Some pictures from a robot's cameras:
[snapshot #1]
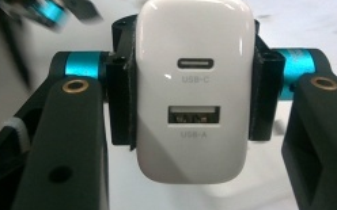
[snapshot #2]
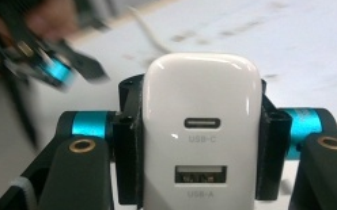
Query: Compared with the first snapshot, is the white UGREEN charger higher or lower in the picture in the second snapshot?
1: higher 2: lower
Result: 2: lower
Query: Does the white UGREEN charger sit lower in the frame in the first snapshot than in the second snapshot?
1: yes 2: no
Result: 2: no
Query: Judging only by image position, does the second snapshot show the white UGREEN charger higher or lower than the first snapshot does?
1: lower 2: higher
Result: 1: lower
